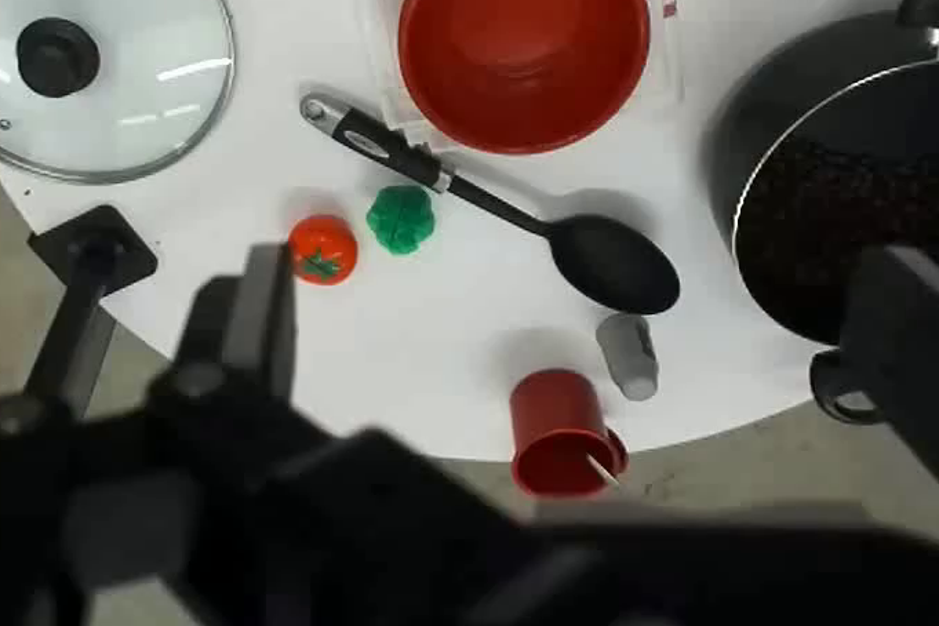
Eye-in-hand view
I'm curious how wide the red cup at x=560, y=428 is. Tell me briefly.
The red cup at x=560, y=428: about 8.3 cm.

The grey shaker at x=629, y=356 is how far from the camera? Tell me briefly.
Around 83.9 cm.

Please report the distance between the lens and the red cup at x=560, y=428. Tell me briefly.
I'd estimate 83.6 cm.

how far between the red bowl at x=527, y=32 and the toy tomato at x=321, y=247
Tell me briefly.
Around 23.6 cm, point to point.

